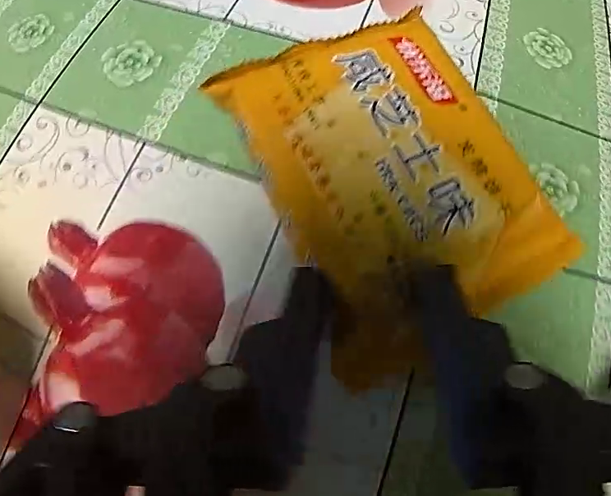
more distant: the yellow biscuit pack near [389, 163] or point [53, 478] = yellow biscuit pack near [389, 163]
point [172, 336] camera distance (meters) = 0.130
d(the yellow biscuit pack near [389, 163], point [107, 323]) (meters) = 0.089
